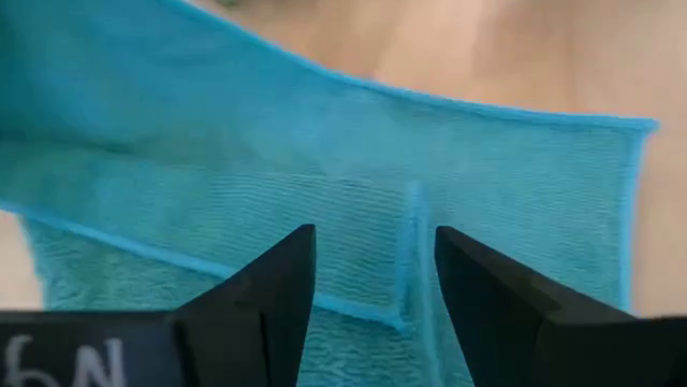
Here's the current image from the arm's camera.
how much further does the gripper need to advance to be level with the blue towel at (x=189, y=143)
Still 0.072 m.

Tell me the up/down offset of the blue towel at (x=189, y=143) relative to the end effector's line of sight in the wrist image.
A correction of 0.019 m up.

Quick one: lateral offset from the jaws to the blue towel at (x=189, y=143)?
My estimate is 0.087 m left.

